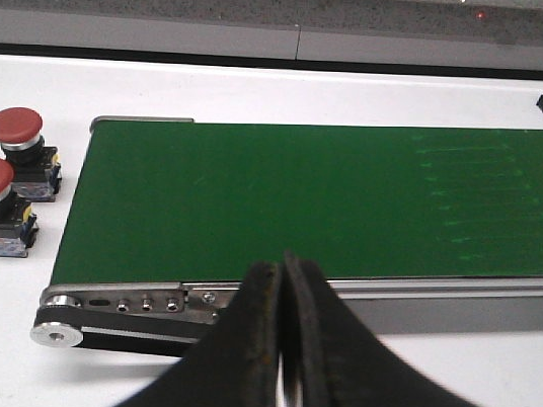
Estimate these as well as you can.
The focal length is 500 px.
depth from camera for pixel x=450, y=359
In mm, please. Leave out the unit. 358
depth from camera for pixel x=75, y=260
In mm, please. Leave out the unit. 307
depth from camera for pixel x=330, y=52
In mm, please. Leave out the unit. 569
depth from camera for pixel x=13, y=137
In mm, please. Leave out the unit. 364
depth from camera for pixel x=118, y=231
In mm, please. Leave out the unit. 324
